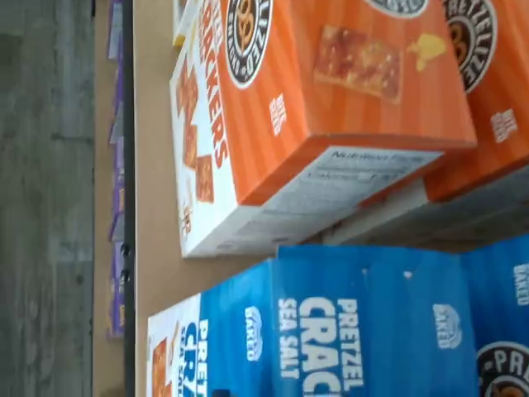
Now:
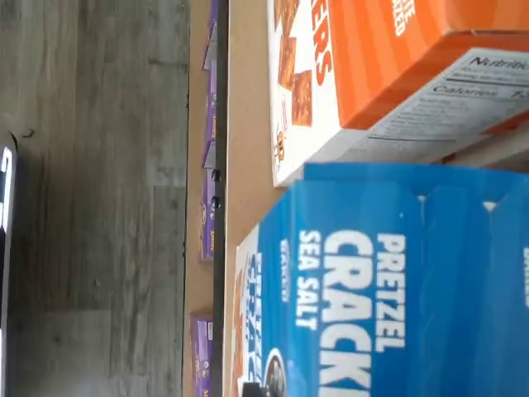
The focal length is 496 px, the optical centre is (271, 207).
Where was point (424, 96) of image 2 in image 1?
[302, 179]
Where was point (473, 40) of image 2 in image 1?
[330, 140]
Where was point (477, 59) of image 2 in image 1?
[336, 153]
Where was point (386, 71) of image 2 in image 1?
[269, 161]
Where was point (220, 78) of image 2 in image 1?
[127, 158]
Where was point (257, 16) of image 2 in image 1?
[161, 103]
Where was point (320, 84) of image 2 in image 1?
[219, 167]
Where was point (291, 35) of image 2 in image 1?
[192, 123]
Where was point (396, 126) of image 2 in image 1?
[284, 202]
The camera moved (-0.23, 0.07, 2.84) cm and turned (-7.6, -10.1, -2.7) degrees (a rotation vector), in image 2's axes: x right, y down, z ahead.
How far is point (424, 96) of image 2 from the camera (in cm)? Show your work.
Same point in image 1: (302, 179)
Lens distortion: small
Without the rotation = (302, 179) rotated by (7.6, 10.1, 2.7) degrees = (396, 114)
Shift in x = 396 - 424 = -28 px
Pixels from centre = 396 - 271 = 125 px
Depth = (focal length × move right - pixels from centre × move ahead) / shift = (496 × (-0.23) - 125 × 2.84) / (-28) = (-114.08 - 355) / (-28) = -469.08 / (-28) = 16.8 cm
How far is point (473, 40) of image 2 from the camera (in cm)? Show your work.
Same point in image 1: (330, 140)
Lens distortion: small
Without the rotation = (330, 140) rotated by (7.6, 10.1, 2.7) degrees = (430, 72)
Shift in x = 430 - 473 = -43 px
Pixels from centre = 430 - 271 = 159 px
Depth = (focal length × move right - pixels from centre × move ahead) / shift = (496 × (-0.23) - 159 × 2.84) / (-43) = (-114.08 - 451.56) / (-43) = -565.64 / (-43) = 13.2 cm
